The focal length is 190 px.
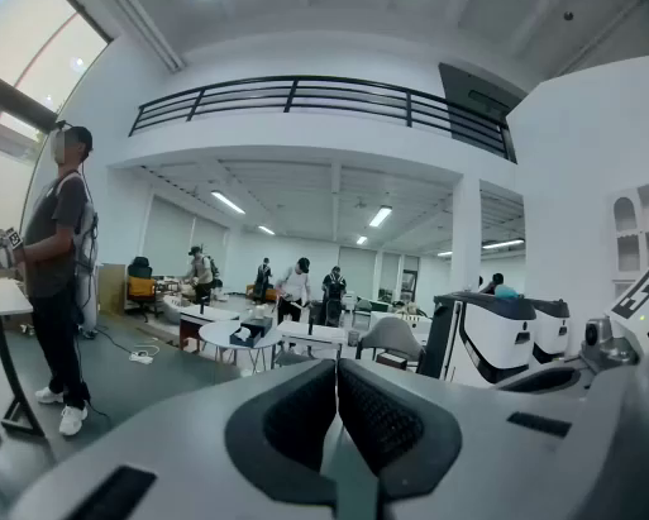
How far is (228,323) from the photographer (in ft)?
4.041

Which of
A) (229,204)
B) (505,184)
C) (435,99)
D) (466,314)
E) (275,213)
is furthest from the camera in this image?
(275,213)

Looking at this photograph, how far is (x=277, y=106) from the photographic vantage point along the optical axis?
2.121 meters

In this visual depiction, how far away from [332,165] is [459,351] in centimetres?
248.9

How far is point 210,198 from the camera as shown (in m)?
4.611

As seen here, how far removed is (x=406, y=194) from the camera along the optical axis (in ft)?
10.307

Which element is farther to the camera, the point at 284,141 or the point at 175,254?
the point at 175,254

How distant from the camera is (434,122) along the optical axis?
2.047m

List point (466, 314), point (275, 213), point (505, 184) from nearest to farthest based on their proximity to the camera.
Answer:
point (466, 314) < point (505, 184) < point (275, 213)

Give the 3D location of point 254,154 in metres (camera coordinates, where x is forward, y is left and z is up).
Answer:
(2.132, 0.859, 1.283)

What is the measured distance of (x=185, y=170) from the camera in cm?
305.5

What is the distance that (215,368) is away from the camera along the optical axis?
1741mm

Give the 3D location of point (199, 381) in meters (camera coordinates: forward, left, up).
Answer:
(1.440, 1.184, -1.119)

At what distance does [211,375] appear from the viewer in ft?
5.258

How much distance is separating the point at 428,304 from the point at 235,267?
6.580 m

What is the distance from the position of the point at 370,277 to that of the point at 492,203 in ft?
13.472

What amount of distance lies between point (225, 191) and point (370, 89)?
346.7 centimetres

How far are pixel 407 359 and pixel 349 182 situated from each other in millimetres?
2774

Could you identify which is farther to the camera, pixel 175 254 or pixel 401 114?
pixel 175 254

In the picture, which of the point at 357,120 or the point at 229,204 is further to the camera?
the point at 229,204

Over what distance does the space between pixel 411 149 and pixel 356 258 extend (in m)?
4.489

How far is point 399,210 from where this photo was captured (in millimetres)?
3969

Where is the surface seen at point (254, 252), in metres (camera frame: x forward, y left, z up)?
(6.387, 2.376, 0.265)
